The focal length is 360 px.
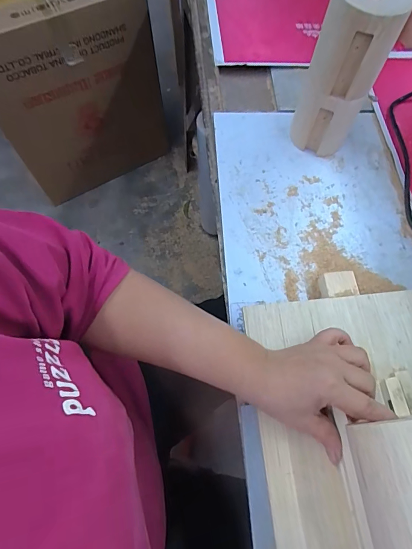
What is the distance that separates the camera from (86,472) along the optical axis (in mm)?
201

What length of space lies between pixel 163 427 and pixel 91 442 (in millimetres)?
288

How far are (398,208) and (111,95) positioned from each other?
2.765ft

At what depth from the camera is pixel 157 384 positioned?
0.486 metres

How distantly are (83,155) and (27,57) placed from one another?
32.6cm

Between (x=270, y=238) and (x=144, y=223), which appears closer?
(x=270, y=238)

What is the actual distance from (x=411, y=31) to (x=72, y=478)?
76.8 centimetres

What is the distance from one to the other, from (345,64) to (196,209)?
35.42 inches

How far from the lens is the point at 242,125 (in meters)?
0.520

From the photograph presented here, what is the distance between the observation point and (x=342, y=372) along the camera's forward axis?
11.86 inches

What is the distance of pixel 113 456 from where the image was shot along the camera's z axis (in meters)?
0.225

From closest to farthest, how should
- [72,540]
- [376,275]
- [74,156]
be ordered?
[72,540], [376,275], [74,156]

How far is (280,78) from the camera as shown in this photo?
0.559 meters

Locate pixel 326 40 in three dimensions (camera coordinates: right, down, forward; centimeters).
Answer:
(13.4, -26.0, 37.1)

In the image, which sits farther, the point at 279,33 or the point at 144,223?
the point at 144,223

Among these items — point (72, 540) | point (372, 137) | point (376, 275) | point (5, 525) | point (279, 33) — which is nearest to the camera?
point (5, 525)

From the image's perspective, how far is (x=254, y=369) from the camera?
1.000 feet

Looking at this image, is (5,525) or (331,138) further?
(331,138)

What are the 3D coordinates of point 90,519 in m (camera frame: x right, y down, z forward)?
(-0.058, 0.124, 0.194)

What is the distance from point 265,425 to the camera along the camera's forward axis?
0.337 meters

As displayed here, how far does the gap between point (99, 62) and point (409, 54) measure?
0.721 m

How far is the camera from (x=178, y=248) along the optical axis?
1.204 metres

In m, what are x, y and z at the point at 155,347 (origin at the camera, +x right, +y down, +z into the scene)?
(-0.041, 0.061, 0.312)
